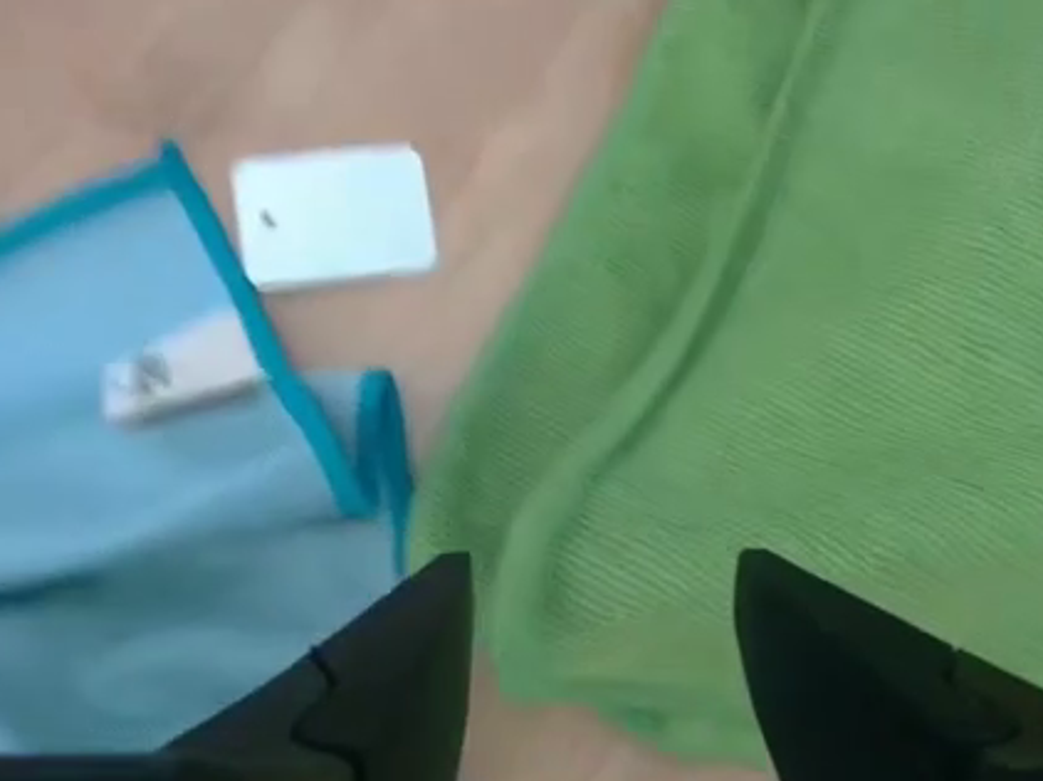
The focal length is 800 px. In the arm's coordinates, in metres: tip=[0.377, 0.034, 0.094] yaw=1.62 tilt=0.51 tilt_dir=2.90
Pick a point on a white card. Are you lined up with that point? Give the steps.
White card: at (337, 221)
Going straight down, the gripper lands at: (536, 581)
Error right in the picture ≈ -0.047 m
Error up in the picture ≈ 0.093 m
Picture right, in the arm's axes = (cos(yaw), sin(yaw)) = (cos(1.62), sin(1.62)) = (-0.049, 0.999)
Picture up, in the arm's axes = (-sin(yaw), cos(yaw)) = (-0.999, -0.049)
Move = error right * picture right + error up * picture up = -0.047 * (-0.049, 0.999) + 0.093 * (-0.999, -0.049) = (-0.091, -0.052) m
Goal = tip + move = (0.377, 0.034) + (-0.091, -0.052) = (0.286, -0.018) m
Length of the move = sqrt((-0.091)^2 + (-0.052)^2) = 0.105 m
Lined up (within 0.02 m)? 0.105 >= 0.02, so no
